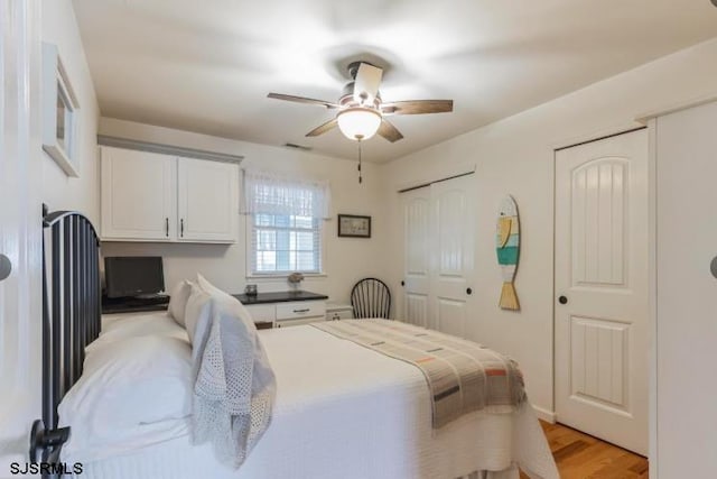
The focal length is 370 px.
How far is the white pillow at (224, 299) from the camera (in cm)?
147.4
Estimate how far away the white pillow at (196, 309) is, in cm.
141.2
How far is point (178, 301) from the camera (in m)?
2.068
